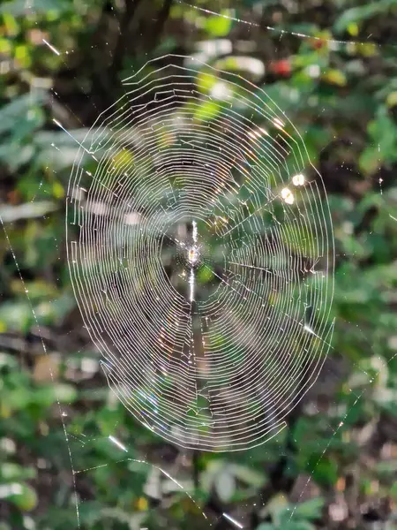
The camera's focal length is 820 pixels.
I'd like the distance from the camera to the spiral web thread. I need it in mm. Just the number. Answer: 522
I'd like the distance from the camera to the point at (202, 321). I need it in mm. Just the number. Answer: 526
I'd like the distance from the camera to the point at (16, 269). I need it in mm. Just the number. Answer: 501
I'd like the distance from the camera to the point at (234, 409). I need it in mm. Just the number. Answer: 505
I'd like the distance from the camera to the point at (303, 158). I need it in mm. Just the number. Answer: 480
